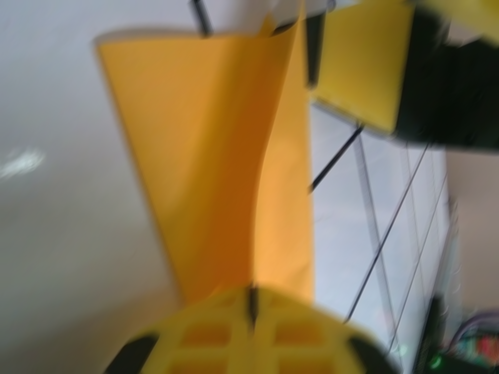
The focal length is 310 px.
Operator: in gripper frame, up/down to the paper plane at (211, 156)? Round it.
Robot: up by 4 centimetres
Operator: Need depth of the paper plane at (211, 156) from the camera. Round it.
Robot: roughly 10 centimetres
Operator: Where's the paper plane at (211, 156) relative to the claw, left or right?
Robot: left
